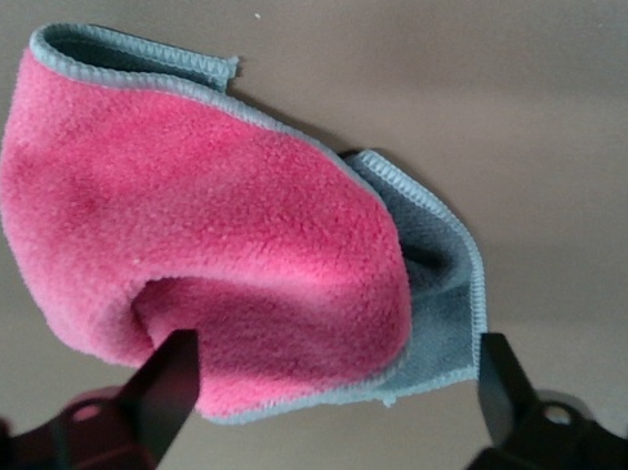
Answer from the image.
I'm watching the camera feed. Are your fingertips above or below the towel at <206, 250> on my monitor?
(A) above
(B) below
B

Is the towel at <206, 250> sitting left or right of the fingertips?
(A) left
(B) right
A

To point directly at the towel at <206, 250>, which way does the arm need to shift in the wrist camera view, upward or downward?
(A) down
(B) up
B

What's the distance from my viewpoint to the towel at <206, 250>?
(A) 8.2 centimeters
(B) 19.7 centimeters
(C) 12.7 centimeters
C

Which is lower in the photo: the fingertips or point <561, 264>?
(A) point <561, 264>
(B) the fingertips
B

